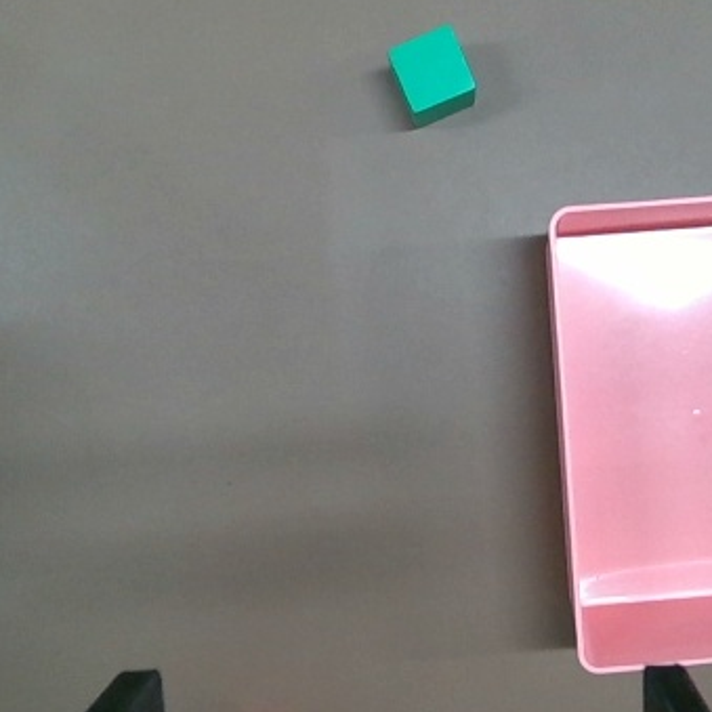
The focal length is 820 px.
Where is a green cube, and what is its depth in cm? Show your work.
Pixel: (433, 74)
Edges: (401, 88), (467, 61)
Span in pixels = √((467 − 401)² + (88 − 61)²) = 71 px
Physical span ≈ 5.1 cm
Distance = focal length × physical span ÷ span in pixels = 820 × 5.1 ÷ 71 = 58.9 cm
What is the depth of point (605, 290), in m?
0.64
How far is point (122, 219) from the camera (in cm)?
62.7
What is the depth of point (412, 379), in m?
0.64
